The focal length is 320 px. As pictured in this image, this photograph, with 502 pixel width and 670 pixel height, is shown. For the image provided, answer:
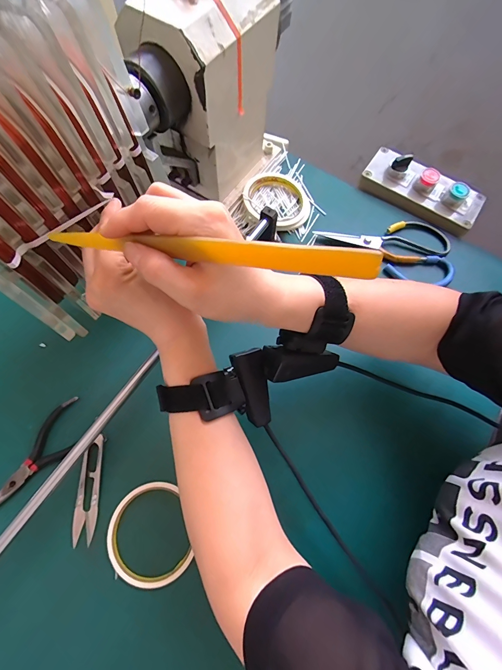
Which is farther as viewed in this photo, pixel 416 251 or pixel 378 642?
pixel 416 251

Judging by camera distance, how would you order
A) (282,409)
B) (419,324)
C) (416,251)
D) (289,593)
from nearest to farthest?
(289,593) → (419,324) → (282,409) → (416,251)

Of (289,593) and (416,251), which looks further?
(416,251)

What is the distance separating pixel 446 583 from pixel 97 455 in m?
0.321

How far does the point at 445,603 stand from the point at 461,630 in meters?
0.020

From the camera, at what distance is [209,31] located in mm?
272

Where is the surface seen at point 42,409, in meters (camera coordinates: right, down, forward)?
(-0.230, 0.083, 0.349)

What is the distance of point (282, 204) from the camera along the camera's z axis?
0.463 m

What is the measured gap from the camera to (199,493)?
0.788 feet

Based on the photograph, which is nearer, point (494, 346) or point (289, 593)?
point (289, 593)

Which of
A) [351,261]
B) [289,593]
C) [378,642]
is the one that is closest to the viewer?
[351,261]

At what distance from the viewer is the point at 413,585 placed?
242 millimetres

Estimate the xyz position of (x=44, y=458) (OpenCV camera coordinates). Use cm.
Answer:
(-21.6, 12.9, 33.0)

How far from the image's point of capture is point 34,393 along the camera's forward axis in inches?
14.22

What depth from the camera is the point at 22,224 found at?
0.722 ft

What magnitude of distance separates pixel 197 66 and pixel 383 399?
396mm

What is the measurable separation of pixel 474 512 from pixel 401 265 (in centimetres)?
30.6

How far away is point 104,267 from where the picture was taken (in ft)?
0.731

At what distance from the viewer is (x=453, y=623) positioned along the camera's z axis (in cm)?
19.9

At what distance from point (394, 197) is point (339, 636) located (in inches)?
20.19

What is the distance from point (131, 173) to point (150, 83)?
0.265ft

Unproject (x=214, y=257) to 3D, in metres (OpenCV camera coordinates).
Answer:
(-0.021, -0.044, 0.180)

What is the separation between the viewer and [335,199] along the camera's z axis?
472mm
